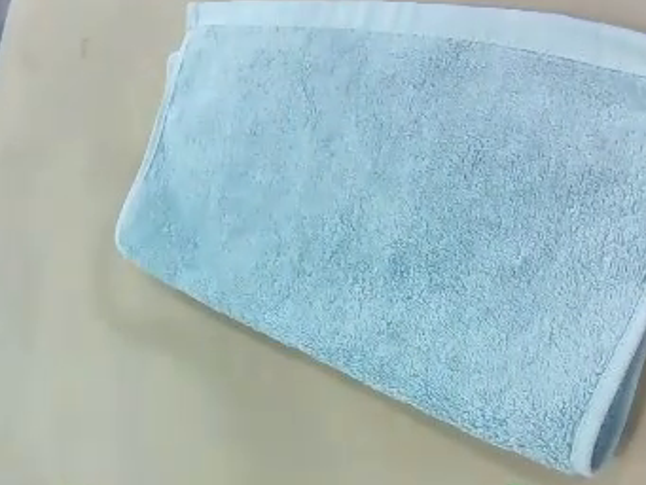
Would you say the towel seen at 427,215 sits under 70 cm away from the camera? Yes.
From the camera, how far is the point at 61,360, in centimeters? Approx. 55.4 cm.
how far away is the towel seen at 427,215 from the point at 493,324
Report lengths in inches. Approx. 2.4 in.
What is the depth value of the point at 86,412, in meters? Approx. 0.517 m.
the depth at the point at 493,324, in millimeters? Approx. 280 mm.
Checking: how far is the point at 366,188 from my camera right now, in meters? Approx. 0.335 m.
